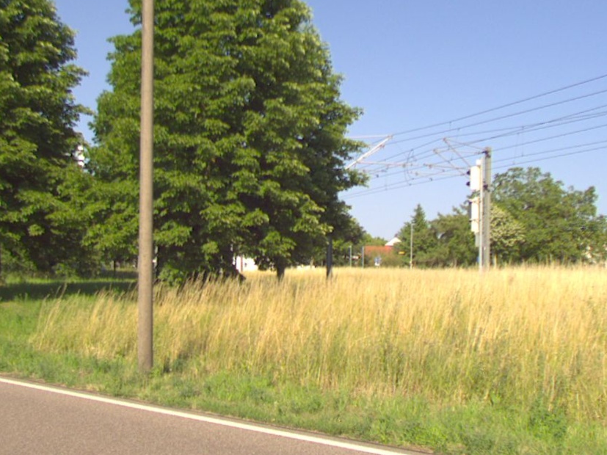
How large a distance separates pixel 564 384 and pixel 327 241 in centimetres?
1395

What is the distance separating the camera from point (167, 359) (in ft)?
36.8

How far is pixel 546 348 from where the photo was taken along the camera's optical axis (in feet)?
27.9

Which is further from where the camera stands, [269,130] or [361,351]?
[269,130]

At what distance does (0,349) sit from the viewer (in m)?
12.8

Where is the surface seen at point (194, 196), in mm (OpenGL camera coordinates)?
(-2774, 765, -18309)

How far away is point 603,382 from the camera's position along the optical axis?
725cm

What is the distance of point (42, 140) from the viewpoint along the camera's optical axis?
73.4 feet

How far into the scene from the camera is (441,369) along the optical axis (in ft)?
26.8

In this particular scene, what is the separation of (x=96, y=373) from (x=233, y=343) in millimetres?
2017

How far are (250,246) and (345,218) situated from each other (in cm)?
766

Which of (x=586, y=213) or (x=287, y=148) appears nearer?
(x=287, y=148)

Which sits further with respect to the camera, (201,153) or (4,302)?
(4,302)

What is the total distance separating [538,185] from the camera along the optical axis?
249ft

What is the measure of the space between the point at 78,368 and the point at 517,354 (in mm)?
6307

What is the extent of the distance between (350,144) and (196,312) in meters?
16.2

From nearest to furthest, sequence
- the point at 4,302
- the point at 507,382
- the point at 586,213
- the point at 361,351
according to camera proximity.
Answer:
the point at 507,382 → the point at 361,351 → the point at 4,302 → the point at 586,213

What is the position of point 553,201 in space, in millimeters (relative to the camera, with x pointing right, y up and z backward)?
(23240, 2287, -72076)

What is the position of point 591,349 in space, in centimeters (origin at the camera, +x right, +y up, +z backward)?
(314, -132, -844)

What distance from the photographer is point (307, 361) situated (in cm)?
920

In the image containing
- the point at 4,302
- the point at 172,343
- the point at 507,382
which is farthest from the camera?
the point at 4,302

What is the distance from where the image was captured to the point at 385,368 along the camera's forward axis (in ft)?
27.4

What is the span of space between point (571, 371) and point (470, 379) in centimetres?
104
